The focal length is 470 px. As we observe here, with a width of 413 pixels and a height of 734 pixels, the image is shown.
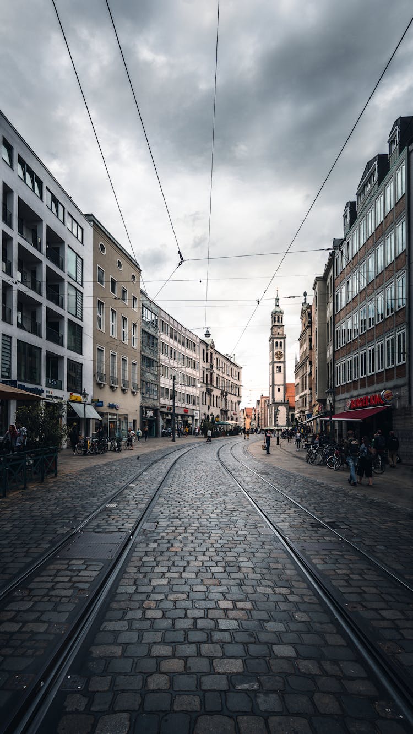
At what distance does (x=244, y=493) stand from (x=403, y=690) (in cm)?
903

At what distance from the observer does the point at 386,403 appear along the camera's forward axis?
81.4 ft

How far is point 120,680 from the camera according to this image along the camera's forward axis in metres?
3.22

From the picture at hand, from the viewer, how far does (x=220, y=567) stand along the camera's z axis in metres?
5.67

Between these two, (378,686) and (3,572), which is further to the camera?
(3,572)

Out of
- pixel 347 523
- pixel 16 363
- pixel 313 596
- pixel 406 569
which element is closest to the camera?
pixel 313 596

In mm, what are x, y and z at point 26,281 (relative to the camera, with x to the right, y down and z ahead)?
(-11085, -5246, 28844)

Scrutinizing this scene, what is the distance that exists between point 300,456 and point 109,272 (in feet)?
81.5

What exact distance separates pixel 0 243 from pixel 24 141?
7670 mm

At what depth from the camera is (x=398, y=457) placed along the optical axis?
2239cm

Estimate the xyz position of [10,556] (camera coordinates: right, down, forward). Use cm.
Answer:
(-258, 249, 618)

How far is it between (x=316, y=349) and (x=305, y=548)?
45.2 m

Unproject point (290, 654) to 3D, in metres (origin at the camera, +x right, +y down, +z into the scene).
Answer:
(0.64, 2.20, 3.59)

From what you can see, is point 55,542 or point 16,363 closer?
point 55,542

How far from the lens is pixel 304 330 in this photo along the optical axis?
228 feet

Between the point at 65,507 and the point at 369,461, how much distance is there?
9.27 metres

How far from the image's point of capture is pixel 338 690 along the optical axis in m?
3.16

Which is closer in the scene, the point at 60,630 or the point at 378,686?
the point at 378,686

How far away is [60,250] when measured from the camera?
112 feet

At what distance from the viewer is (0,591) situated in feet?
16.0

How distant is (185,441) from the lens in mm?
49656

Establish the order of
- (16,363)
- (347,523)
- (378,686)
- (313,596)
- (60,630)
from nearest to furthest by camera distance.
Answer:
(378,686)
(60,630)
(313,596)
(347,523)
(16,363)

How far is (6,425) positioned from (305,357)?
161 feet
